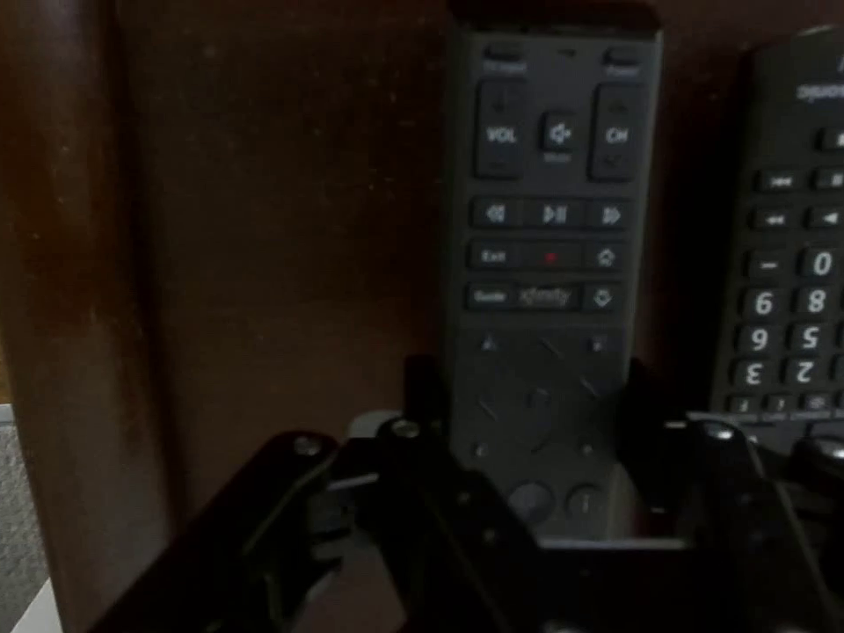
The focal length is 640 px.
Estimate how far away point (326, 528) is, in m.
0.117
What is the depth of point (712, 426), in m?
0.126
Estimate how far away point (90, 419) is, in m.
0.184
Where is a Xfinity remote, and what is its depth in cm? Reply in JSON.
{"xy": [550, 73], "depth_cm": 13.4}
